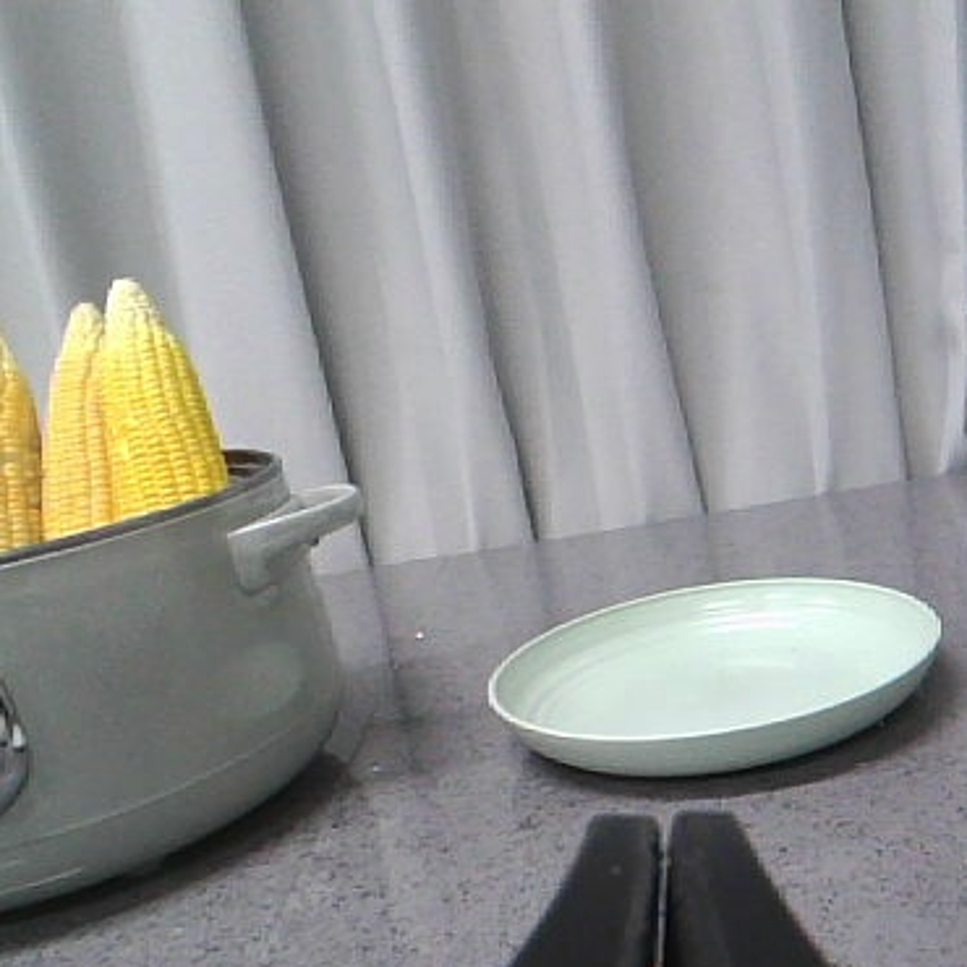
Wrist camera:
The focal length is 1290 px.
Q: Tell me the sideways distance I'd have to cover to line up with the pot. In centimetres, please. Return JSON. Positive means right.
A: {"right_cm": -20.7}
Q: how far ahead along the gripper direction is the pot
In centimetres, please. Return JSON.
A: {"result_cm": 30.6}
